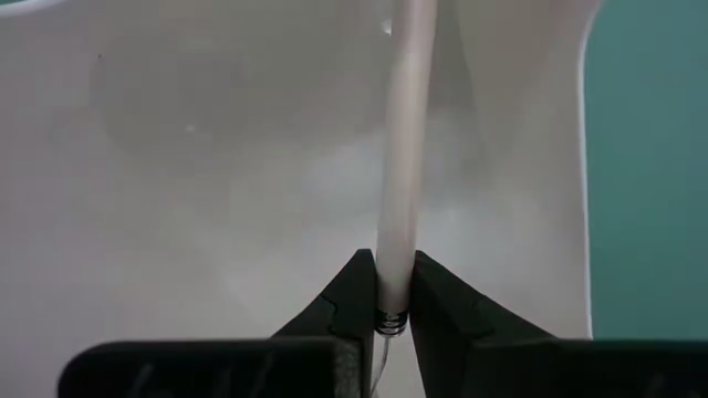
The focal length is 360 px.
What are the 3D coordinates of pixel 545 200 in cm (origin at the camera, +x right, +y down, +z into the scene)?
(9.6, -0.1, 18.1)

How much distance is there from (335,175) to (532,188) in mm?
99

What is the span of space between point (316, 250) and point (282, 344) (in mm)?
121

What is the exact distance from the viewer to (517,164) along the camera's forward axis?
16.6 cm

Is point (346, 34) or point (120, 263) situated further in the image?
point (120, 263)

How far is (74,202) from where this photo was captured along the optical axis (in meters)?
0.139

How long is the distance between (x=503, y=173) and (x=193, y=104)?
13.5 cm

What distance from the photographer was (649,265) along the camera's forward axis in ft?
0.712

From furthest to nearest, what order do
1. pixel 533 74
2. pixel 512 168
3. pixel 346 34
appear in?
pixel 512 168, pixel 533 74, pixel 346 34

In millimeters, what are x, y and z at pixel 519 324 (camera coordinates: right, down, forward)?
(29, 22, 63)

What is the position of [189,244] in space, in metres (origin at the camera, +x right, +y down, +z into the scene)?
(-0.071, 0.018, 0.152)

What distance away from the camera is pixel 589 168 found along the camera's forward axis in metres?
0.173

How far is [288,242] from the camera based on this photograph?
0.509ft

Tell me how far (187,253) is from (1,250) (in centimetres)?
7.0

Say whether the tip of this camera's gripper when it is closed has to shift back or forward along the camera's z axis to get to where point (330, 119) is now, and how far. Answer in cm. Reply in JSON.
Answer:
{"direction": "forward", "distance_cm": 2.6}

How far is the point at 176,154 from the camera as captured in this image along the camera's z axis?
13.7 centimetres

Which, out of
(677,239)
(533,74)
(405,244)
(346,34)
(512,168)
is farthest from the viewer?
(677,239)

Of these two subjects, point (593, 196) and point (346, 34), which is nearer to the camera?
point (346, 34)

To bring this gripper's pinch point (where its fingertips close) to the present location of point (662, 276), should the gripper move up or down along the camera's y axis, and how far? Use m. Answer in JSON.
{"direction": "down", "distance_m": 0.028}

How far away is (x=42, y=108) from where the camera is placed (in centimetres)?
12.3

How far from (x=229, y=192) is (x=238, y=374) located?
0.120 meters

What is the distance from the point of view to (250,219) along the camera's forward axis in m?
0.152

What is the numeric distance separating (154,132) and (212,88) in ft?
0.094

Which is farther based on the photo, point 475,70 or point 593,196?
point 593,196

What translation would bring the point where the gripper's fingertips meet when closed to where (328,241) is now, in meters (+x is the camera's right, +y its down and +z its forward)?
(-0.023, -0.002, 0.045)

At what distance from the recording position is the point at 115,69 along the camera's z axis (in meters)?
0.119

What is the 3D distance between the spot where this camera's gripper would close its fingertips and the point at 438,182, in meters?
0.063
